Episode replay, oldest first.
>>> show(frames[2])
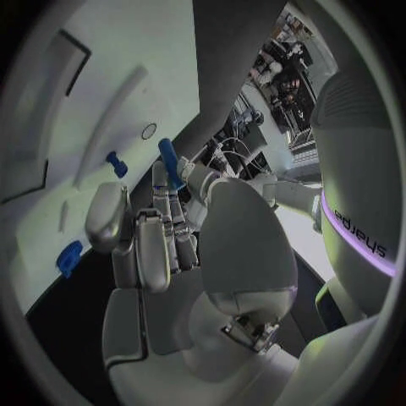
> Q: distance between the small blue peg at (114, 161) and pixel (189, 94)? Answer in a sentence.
It's about 118mm.
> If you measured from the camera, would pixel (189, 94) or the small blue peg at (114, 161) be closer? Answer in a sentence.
The small blue peg at (114, 161) is closest.
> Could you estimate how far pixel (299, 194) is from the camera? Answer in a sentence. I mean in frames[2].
I'd say 335mm.
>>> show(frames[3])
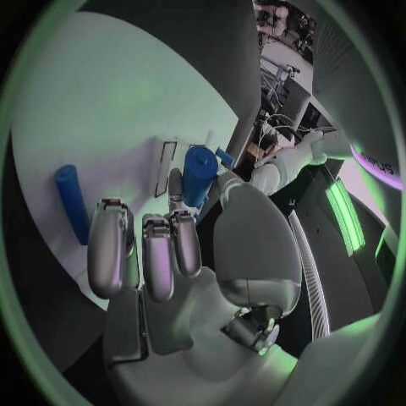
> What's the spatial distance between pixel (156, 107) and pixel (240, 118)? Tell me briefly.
About 307mm apart.
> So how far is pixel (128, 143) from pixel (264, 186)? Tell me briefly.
approx 369mm
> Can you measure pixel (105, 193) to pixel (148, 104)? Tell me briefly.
Around 69mm, point to point.
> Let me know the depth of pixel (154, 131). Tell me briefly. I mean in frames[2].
Roughly 134mm from the viewpoint.
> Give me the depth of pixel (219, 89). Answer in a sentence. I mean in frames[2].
It's roughly 179mm from the lens.
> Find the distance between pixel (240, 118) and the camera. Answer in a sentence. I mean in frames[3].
It's 301mm away.
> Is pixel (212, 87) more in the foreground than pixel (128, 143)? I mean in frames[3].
Nope
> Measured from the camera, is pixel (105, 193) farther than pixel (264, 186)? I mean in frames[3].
Nope
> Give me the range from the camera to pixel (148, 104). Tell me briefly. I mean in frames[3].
Approximately 74mm.
